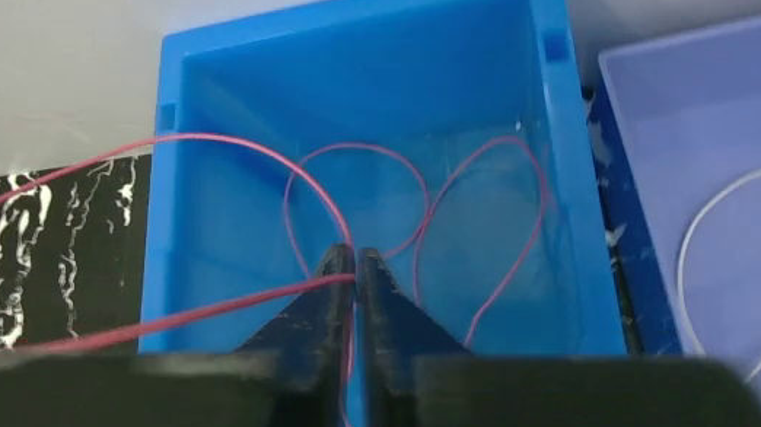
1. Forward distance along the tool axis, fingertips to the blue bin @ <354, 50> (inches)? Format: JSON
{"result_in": 4}
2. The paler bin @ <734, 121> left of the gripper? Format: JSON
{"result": false}
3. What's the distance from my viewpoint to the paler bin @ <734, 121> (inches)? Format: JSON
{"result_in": 10}
